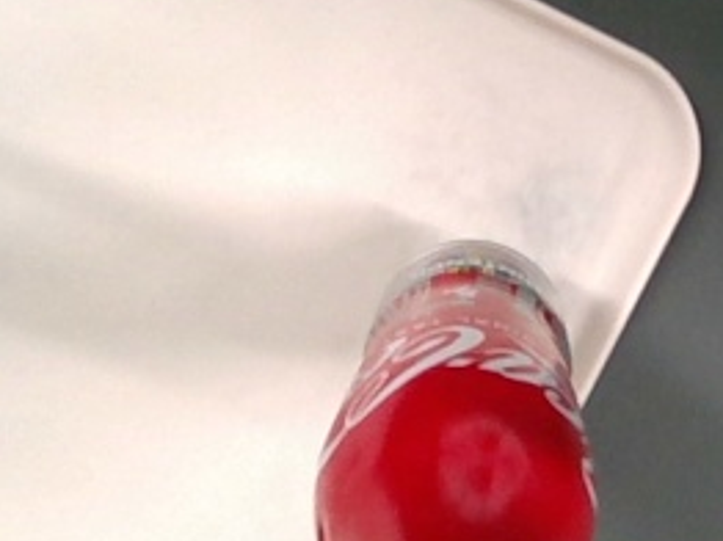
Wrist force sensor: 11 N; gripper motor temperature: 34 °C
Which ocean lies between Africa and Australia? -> The Indian Ocean
Which has more distance from the camera: the coke bottle at 453,476 or the spot at pixel 641,393? -> the spot at pixel 641,393
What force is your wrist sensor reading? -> 11 N
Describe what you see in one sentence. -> A red-labelled Coca-Cola bottle is seen close up near the rounded corner of a pale, flat surface, with a dark grey area beyond its edge.
How far away does the spot at pixel 575,282 sit from the point where this was shot? -> 35.0 centimetres
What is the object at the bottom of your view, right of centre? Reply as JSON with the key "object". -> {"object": "Coca-Cola bottle"}
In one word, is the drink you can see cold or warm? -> Unknown
How far away from the viewer does the spot at pixel 525,448 sit? -> 16.1 centimetres
